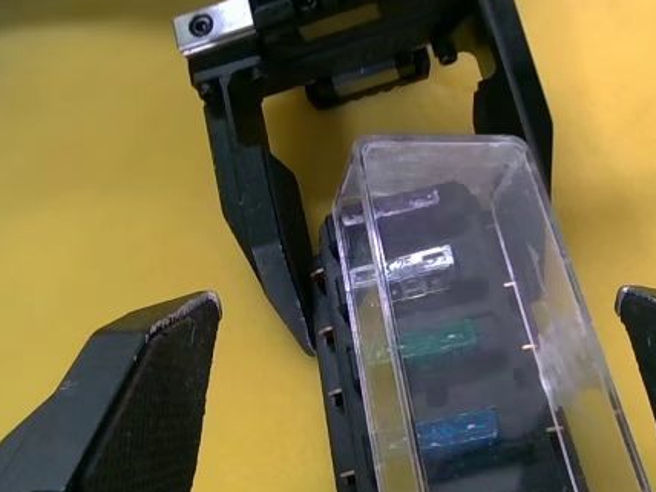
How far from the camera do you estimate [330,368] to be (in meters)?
0.135

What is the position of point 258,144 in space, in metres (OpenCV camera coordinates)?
(-0.017, -0.025, 0.153)

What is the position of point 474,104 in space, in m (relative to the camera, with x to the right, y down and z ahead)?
(0.040, -0.039, 0.163)

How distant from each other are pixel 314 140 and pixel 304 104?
0.56 inches

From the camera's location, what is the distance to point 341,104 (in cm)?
18.5

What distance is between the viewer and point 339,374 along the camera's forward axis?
131 mm

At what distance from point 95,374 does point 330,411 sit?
6.9 centimetres

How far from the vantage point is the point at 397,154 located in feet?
0.398

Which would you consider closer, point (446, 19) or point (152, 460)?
point (152, 460)

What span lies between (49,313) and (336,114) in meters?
0.098

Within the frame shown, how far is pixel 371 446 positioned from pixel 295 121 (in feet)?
0.345

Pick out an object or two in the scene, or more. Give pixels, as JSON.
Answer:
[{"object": "cover", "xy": [491, 351]}]

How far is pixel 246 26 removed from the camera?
5.66 inches

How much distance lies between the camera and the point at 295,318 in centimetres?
14.3

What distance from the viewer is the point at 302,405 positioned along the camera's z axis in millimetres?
141

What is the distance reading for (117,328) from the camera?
0.079 m

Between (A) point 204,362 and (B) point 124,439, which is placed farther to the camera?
(A) point 204,362

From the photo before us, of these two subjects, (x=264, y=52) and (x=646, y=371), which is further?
(x=264, y=52)
